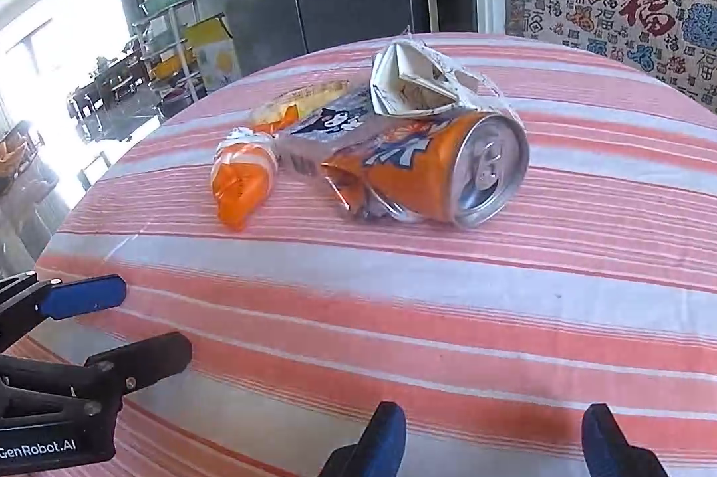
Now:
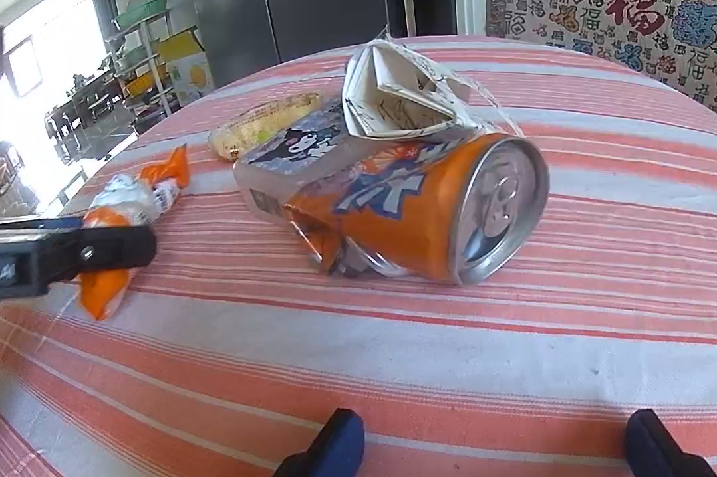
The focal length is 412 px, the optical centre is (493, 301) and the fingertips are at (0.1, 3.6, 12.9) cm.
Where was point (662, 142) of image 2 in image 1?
[650, 130]
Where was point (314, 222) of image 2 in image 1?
[345, 175]
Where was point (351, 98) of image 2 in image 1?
[378, 85]
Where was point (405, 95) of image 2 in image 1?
[421, 83]
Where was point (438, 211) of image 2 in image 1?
[439, 165]
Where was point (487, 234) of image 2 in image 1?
[478, 187]
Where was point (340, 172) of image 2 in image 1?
[368, 140]
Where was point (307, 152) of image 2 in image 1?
[340, 126]
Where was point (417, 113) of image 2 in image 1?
[431, 98]
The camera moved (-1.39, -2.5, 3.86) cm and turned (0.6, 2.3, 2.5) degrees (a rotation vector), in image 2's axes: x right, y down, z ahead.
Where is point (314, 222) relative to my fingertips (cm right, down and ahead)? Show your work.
Match in image 1: (345, 175)
Lens distortion: too large to triangulate
Depth ≈ 13.6 cm
Right of the camera ≈ -6.4 cm
Down from the camera ≈ -2.8 cm
Offset = (right, down, depth) − fingertips = (-6.4, -2.8, 13.6) − (0.1, 3.6, 12.9) = (-6.5, -6.4, 0.7) cm
If I closed now, would that point be between the fingertips? no
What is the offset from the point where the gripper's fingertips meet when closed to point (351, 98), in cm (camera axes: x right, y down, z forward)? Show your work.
Match in image 1: (378, 85)
Lens distortion: too large to triangulate
Depth ≈ 15.3 cm
Right of the camera ≈ -6.1 cm
Down from the camera ≈ -8.7 cm
Offset = (right, down, depth) − fingertips = (-6.1, -8.7, 15.3) − (0.1, 3.6, 12.9) = (-6.2, -12.3, 2.4) cm
If I closed now, would that point be between the fingertips? no
